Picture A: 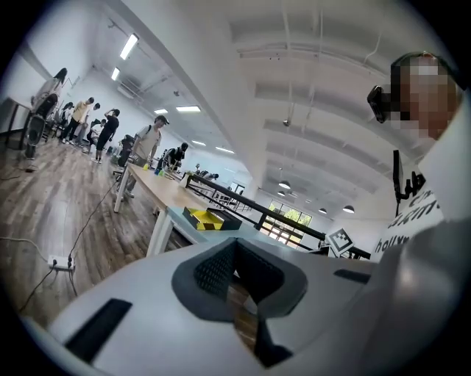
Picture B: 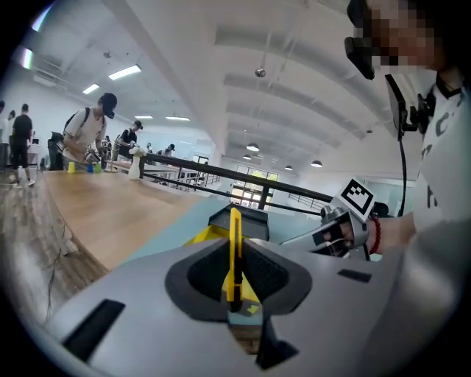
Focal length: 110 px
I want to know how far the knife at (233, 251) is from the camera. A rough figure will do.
0.1 metres
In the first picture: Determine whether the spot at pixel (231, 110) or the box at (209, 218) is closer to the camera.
the box at (209, 218)
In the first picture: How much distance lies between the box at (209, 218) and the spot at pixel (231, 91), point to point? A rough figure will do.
2.3 metres
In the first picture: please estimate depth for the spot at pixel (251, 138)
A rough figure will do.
3.4 metres
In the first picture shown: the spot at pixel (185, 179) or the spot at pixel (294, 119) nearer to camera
the spot at pixel (185, 179)
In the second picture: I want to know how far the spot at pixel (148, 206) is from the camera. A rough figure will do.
0.5 metres
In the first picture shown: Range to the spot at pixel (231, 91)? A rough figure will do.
1.8 metres
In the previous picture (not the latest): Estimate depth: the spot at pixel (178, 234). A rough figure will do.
1.6 metres
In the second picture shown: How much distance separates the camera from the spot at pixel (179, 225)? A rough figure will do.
0.4 metres
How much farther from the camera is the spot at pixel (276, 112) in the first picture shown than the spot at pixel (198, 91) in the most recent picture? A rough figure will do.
1.0 metres
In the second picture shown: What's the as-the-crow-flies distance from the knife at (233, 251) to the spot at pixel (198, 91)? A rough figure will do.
2.7 metres
